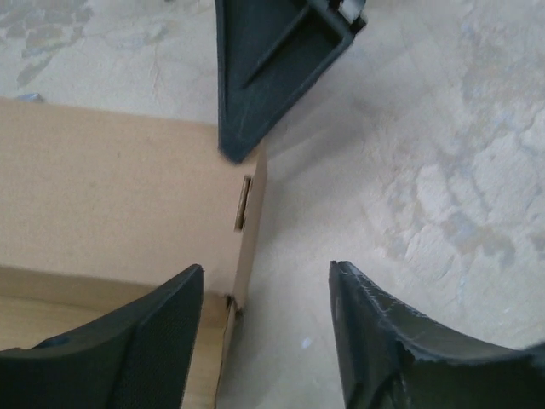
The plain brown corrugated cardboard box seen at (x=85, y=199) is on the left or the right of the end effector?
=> Left.
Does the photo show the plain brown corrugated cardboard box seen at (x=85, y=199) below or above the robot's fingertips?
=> Above.
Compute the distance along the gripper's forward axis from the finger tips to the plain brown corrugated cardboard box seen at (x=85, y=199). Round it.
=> 4cm.
